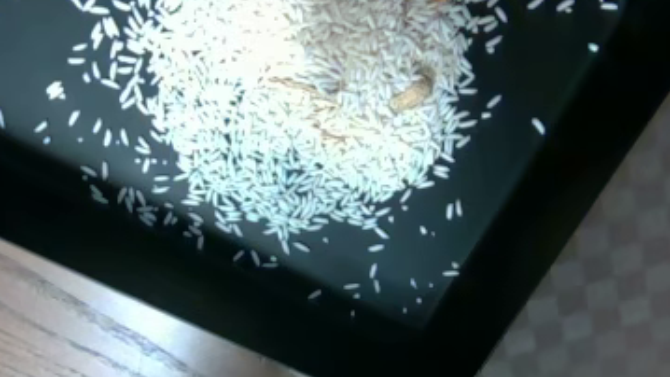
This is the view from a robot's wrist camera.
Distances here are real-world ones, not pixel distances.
The estimated distance from pixel x=17, y=232 to pixel x=529, y=269 is 18.1 centimetres.
The estimated distance from pixel x=583, y=288 to pixel x=60, y=94 is 22.2 centimetres.
The estimated distance from pixel x=228, y=310 to pixel x=21, y=86 is 11.3 centimetres.
Pixel x=228, y=310 lies at roughly 22.6 centimetres from the camera.
In this image, the depth of pixel x=17, y=232 is roughly 20.3 centimetres.
The range from the camera to pixel x=529, y=269 is 22.2 centimetres.
From where the picture was taken, pixel x=8, y=187 is about 22.6 centimetres away.
